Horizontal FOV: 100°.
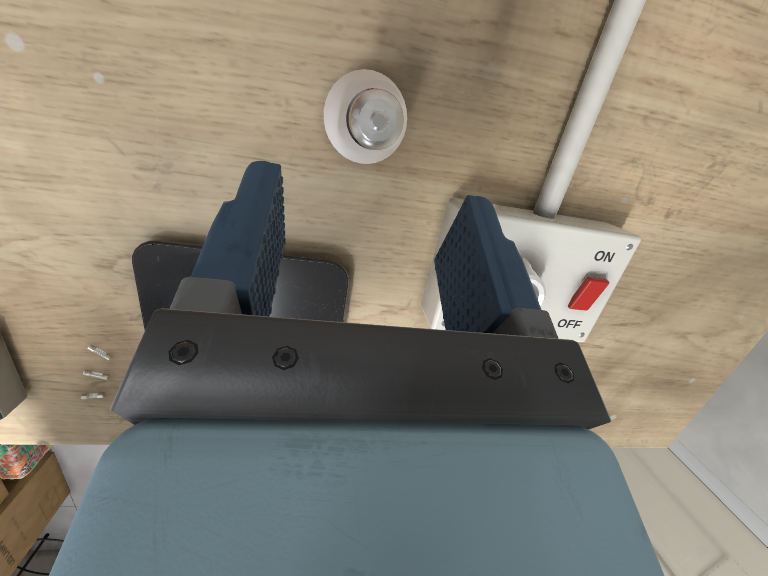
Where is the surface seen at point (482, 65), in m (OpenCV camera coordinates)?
(0.072, -0.162, 0.235)

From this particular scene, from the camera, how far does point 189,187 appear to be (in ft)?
0.81

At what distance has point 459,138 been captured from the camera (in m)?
0.26

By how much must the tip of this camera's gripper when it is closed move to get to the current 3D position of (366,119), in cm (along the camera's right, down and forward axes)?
(-0.3, -5.1, 2.1)

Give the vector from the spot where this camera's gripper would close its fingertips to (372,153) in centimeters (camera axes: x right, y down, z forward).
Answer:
(-0.1, -5.2, 6.1)

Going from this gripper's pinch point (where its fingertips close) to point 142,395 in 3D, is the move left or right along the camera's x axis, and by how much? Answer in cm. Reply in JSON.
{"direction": "left", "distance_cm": 3.4}

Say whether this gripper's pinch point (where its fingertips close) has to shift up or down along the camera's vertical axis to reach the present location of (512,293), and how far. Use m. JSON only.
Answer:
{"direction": "down", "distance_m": 0.029}

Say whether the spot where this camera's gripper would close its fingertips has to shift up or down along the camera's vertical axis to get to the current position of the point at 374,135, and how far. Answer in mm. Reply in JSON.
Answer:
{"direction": "up", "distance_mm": 45}

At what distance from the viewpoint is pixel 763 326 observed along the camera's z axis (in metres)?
0.40

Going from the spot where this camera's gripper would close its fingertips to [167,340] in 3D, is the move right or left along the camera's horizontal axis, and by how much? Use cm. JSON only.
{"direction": "left", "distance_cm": 3.4}

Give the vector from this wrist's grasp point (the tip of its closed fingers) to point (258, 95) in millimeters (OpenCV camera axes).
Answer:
(-82, -108, 98)

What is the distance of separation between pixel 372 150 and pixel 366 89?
1.14 inches

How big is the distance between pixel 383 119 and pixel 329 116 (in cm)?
6.8

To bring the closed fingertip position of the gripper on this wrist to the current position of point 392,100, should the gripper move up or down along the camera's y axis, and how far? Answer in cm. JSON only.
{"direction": "up", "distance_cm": 6.0}

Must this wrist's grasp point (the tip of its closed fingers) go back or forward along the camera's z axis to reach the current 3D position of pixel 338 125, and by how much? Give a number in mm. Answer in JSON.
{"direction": "forward", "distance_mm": 57}

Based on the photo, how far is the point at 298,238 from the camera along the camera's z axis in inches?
10.93

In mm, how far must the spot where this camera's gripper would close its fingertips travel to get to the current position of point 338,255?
165

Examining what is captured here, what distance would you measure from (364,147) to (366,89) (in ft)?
0.09

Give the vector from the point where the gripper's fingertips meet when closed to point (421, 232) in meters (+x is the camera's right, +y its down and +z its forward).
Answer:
(0.039, -0.022, 0.161)

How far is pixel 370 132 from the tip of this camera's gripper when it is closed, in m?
0.05
